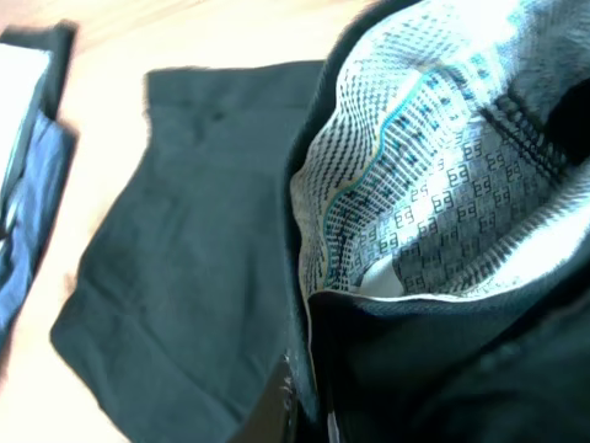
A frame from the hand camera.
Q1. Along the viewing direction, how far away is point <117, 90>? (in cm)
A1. 46.5 cm or so.

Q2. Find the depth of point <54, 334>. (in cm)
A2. Somewhere near 44.0 cm.

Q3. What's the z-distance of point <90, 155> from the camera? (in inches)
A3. That's 18.9 in.

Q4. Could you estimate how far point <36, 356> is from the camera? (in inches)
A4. Roughly 19.3 in from the viewpoint.

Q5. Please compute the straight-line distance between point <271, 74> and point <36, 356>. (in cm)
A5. Around 43.5 cm, point to point.

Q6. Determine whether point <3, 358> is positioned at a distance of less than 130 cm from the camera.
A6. yes

